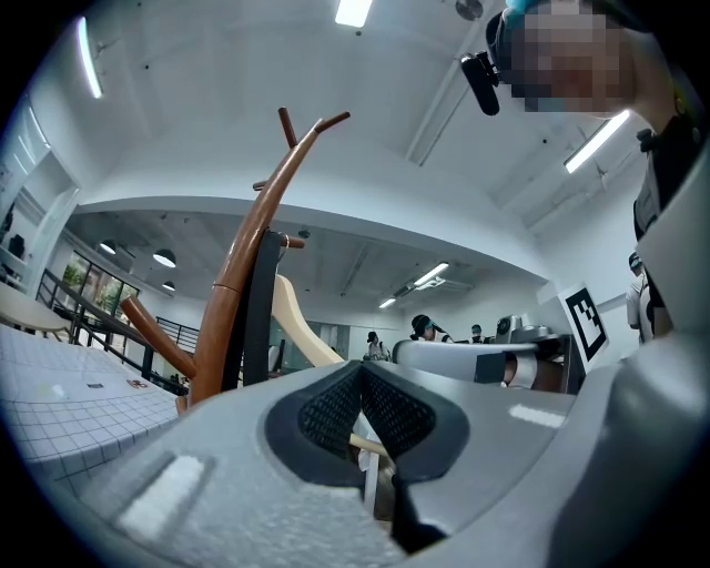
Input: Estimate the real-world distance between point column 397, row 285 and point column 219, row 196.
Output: Around 15.4 ft
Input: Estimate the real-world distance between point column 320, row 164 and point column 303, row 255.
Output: Around 8.6 ft
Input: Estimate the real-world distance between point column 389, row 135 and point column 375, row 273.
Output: Around 10.5 ft
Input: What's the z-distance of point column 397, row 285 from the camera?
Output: Around 16.5 ft
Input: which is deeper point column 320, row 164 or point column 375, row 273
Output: Point column 375, row 273
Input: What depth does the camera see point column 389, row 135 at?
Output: Around 5.4 ft
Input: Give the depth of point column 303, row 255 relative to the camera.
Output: Around 12.6 ft
